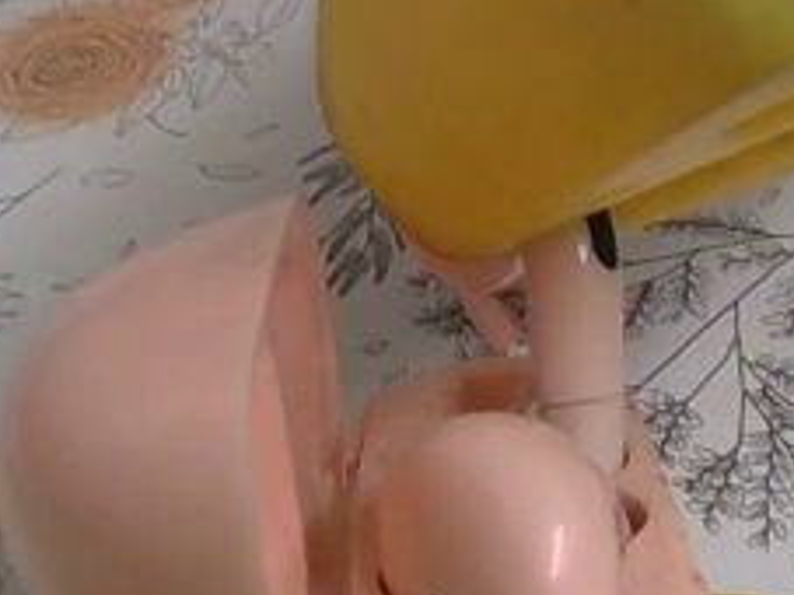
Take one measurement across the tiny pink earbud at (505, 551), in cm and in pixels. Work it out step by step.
True size ≈ 1.2 cm
Edge pixels: (379, 551), (620, 551)
Size in pixels = 620 − 379 = 241 px
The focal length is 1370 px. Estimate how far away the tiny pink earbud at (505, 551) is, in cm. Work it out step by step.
Depth = focal length × true size ÷ size in pixels = 1370 × 1.2 ÷ 241 = 6.8 cm
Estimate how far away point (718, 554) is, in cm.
21.1
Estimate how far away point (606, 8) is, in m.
0.065
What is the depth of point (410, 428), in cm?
8.6
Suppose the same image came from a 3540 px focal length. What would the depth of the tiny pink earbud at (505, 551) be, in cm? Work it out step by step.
Depth = focal length × true size ÷ size in pixels = 3540 × 1.2 ÷ 241 = 17.6 cm
